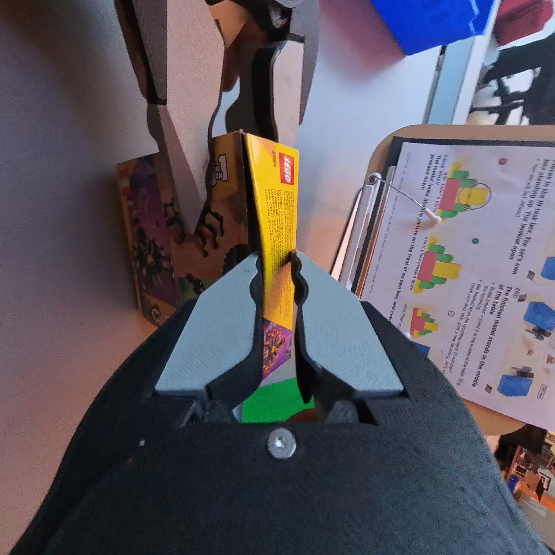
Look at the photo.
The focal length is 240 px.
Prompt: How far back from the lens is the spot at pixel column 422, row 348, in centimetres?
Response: around 30.0 centimetres

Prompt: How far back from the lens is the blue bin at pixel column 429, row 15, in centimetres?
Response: around 31.1 centimetres

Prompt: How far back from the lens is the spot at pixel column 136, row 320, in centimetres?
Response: around 25.2 centimetres

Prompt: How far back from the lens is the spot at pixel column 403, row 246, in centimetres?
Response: around 30.4 centimetres

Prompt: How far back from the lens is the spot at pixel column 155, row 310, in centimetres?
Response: around 21.4 centimetres

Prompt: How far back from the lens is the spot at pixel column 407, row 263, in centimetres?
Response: around 30.3 centimetres

